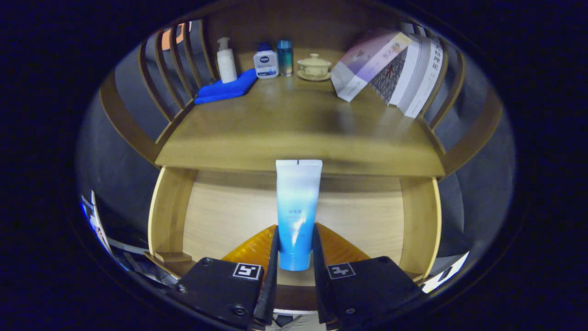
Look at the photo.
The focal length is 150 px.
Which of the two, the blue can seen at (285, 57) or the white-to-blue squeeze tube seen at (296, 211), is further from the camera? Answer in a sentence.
Looking at the blue can seen at (285, 57) and the white-to-blue squeeze tube seen at (296, 211), the one further back is the blue can.
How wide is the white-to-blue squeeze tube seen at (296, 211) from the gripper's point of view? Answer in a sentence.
The true width of the white-to-blue squeeze tube seen at (296, 211) is 3.2 cm.
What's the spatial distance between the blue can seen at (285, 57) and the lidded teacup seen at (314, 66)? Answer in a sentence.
The estimated distance from the lidded teacup seen at (314, 66) to the blue can seen at (285, 57) is 9.4 cm.
